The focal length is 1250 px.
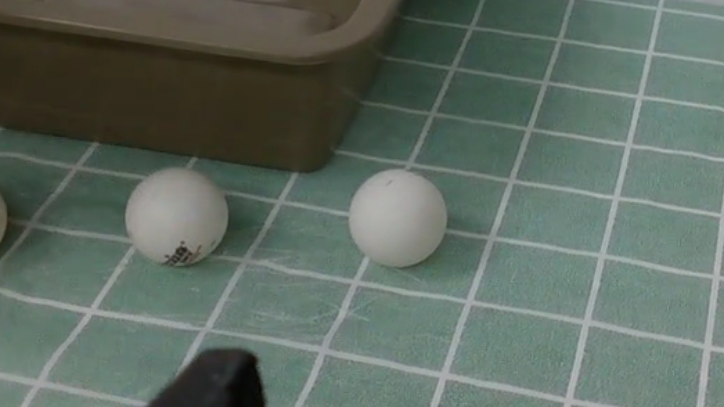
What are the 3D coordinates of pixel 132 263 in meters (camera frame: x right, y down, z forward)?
(-0.095, 0.024, 0.540)

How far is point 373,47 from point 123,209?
0.426 feet

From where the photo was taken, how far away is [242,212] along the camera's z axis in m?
0.560

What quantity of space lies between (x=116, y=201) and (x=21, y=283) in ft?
0.189

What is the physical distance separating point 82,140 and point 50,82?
42mm

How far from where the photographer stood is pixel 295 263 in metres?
0.533

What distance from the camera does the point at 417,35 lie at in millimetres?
662

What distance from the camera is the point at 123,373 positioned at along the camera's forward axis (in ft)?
1.621

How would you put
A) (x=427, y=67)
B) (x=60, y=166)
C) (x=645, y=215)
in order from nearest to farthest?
1. (x=645, y=215)
2. (x=60, y=166)
3. (x=427, y=67)

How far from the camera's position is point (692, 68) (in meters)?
0.629

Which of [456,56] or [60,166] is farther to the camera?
[456,56]

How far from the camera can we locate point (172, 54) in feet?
1.727

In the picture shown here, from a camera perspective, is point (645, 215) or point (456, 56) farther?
point (456, 56)

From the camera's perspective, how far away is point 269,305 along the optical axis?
517 mm

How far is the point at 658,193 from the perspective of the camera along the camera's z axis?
1.823 ft

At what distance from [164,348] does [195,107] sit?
0.361ft

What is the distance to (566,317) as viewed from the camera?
0.502 meters

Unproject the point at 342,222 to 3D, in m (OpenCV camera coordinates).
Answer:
(-0.008, 0.008, 0.552)

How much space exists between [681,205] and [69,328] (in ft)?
0.859

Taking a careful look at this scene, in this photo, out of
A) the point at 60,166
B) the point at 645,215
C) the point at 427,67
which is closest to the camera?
the point at 645,215

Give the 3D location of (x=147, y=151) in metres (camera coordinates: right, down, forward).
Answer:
(-0.099, -0.025, 0.595)

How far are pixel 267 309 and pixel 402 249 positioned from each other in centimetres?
5.9
